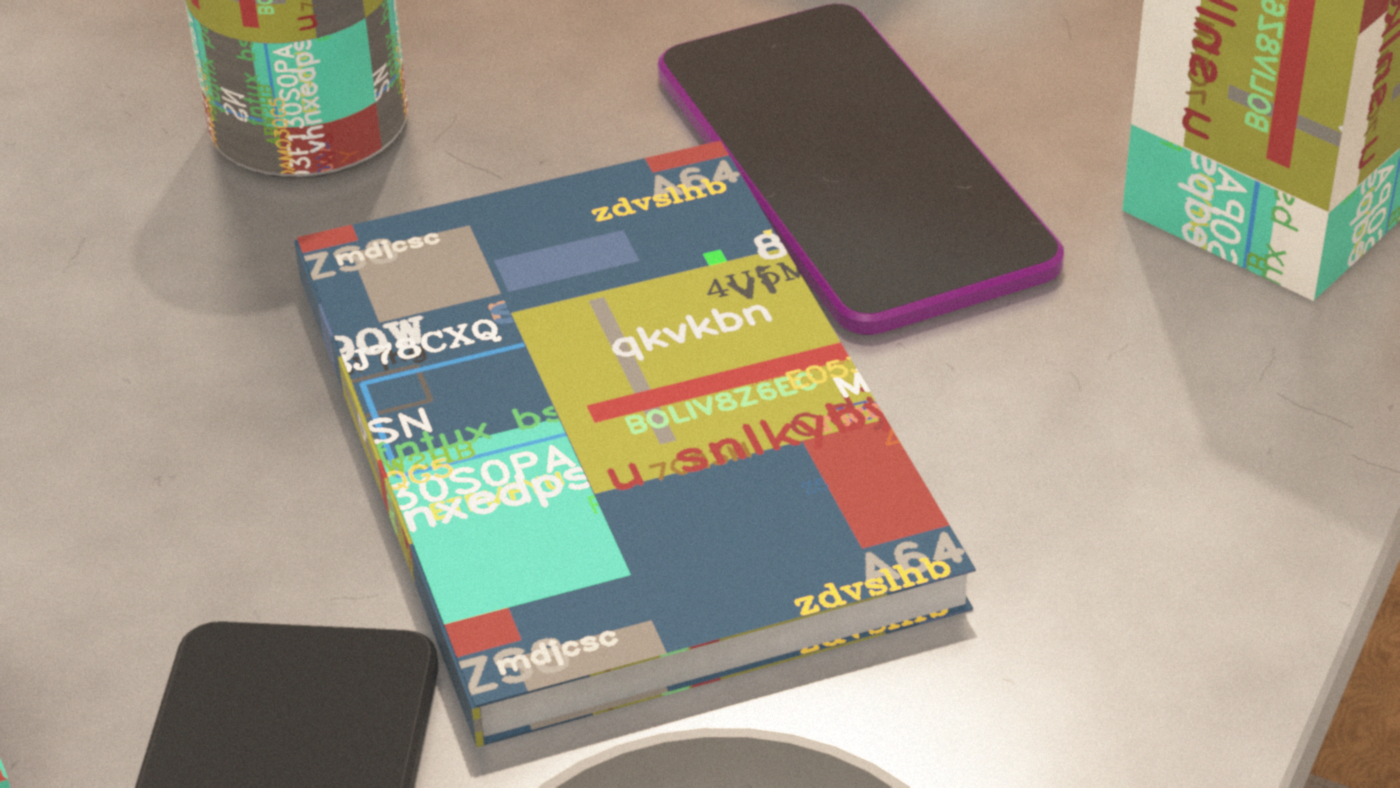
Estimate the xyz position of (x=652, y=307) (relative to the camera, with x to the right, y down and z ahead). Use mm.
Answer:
(-14, -26, 799)

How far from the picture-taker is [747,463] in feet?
2.455

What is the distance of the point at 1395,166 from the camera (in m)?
0.821

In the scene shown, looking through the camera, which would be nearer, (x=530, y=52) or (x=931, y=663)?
(x=931, y=663)

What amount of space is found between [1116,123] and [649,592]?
27.1cm

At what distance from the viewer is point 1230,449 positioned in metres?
0.771

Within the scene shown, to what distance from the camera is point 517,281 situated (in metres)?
0.810

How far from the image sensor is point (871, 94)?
0.889 m

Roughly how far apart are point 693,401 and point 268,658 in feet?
0.469

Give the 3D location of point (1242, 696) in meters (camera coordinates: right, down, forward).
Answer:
(0.141, 0.079, 0.702)

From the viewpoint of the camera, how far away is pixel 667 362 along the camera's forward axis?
781mm

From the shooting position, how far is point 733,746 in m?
0.643

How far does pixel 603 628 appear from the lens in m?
0.703

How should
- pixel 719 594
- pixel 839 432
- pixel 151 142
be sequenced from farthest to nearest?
pixel 151 142, pixel 839 432, pixel 719 594

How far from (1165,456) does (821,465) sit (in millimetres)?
102

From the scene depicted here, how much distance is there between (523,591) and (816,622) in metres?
0.078

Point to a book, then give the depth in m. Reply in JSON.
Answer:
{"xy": [621, 441], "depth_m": 0.756}

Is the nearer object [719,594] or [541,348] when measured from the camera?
[719,594]
